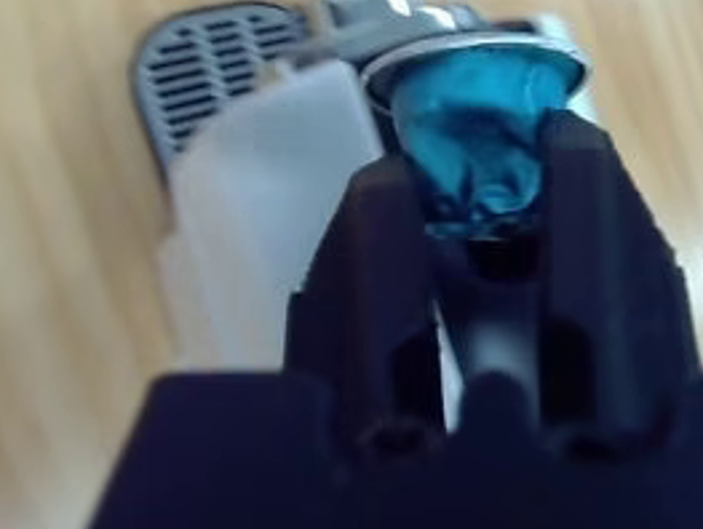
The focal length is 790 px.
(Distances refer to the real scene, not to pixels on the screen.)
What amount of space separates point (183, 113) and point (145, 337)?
0.317 ft

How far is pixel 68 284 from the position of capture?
353 mm

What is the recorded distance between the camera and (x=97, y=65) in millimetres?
361

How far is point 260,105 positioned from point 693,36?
39.2 cm

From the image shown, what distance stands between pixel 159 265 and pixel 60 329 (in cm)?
4.5

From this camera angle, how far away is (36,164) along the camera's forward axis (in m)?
0.352

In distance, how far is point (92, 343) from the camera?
0.355 metres

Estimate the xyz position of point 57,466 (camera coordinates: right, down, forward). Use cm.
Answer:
(-11.4, 7.9, 34.9)

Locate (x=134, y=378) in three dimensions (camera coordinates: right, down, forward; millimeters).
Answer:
(-89, 46, 359)

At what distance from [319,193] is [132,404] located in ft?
0.710

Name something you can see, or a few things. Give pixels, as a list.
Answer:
- blue capsule (474, 129)

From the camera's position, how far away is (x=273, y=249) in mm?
184

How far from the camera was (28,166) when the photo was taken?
13.80 inches

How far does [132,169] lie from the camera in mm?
363

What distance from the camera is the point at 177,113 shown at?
34.6cm
